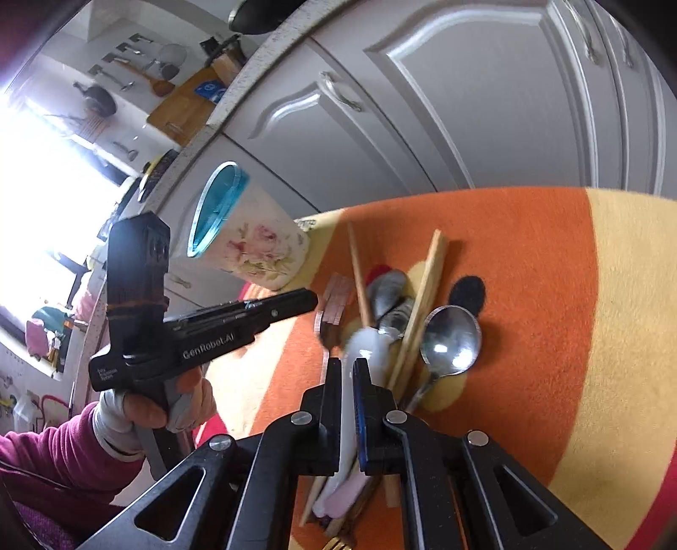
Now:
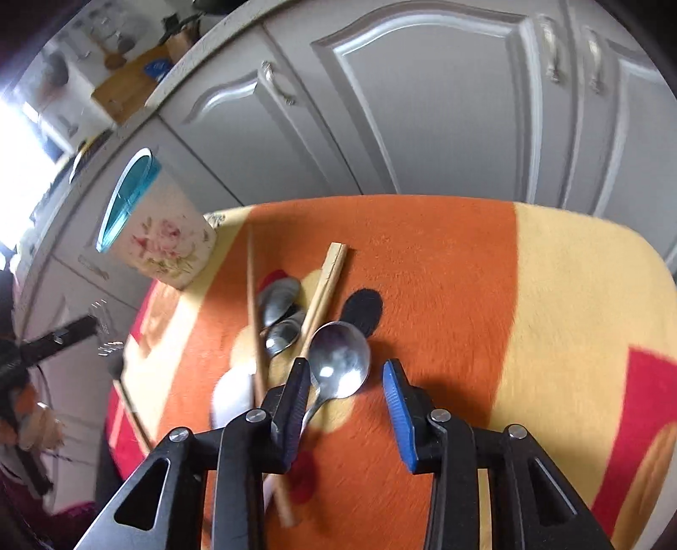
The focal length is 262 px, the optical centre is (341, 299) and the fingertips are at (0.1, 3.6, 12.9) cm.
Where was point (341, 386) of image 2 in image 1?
[453, 366]
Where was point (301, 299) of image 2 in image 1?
[408, 290]
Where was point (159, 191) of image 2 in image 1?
[250, 197]
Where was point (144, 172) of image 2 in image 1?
[235, 180]
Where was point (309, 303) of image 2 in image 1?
[416, 294]
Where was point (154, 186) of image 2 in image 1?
[246, 193]
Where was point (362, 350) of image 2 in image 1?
[473, 330]
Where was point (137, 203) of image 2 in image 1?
[232, 209]
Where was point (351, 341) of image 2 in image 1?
[462, 324]
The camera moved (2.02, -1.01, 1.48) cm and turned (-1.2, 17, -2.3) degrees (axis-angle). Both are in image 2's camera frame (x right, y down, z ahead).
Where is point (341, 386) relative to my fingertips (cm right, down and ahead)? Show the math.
Match in image 1: (453, 366)
Lens distortion: too large to triangulate
Depth by eye ≈ 13.4 cm
Right of the camera ≈ 0.0 cm
Down from the camera ≈ 4.6 cm
Offset = (right, down, depth) − fingertips = (0.0, 4.6, 13.4) − (0.1, 3.6, 12.9) = (-0.1, 1.0, 0.5) cm
Between the fingers? maybe
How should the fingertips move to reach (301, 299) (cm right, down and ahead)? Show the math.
Match in image 1: (408, 290)
Lens distortion: too large to triangulate
Depth by eye ≈ 18.5 cm
Right of the camera = (x − centre x) × depth ÷ focal length = (301 − 341) × 18.5 ÷ 262 = -2.8 cm
Down from the camera = (y − centre y) × depth ÷ focal length = (299 − 299) × 18.5 ÷ 262 = 0.0 cm
Offset = (right, down, depth) − fingertips = (-2.8, 0.0, 18.5) − (0.1, 3.6, 12.9) = (-2.9, -3.6, 5.6) cm
Between the fingers? no
